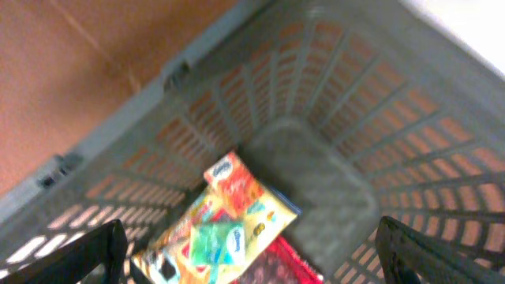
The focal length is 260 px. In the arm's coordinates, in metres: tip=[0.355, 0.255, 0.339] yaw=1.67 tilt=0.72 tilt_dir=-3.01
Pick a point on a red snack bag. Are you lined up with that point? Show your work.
Red snack bag: at (278, 267)
Going straight down, the gripper lands at: (256, 217)
Error right in the picture ~ 0.031 m
Error up in the picture ~ -0.069 m
Picture right, in the arm's axes = (cos(yaw), sin(yaw)) = (cos(1.67), sin(1.67)) = (-0.099, 0.995)
Picture up, in the arm's axes = (-sin(yaw), cos(yaw)) = (-0.995, -0.099)
Move = error right * picture right + error up * picture up = 0.031 * (-0.099, 0.995) + (-0.069) * (-0.995, -0.099) = (0.066, 0.038) m
New position = tip + move = (0.355, 0.255) + (0.066, 0.038) = (0.421, 0.293) m
Length of the move = sqrt(0.066**2 + 0.038**2) = 0.076 m
Lined up (within 0.02 m)? 0.076 >= 0.02, so no
